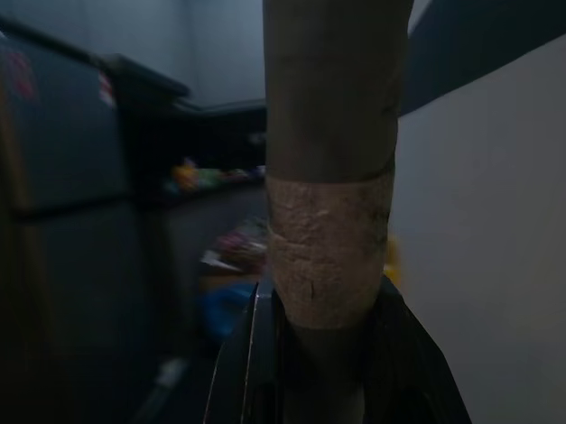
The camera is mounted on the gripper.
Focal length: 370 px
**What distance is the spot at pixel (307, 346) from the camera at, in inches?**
3 inches

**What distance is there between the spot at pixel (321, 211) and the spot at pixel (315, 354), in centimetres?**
3 centimetres

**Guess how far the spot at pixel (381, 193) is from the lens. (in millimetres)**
65 millimetres

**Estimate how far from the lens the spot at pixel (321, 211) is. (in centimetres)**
6 centimetres

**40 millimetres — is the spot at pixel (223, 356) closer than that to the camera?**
no

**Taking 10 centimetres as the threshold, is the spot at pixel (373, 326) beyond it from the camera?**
no

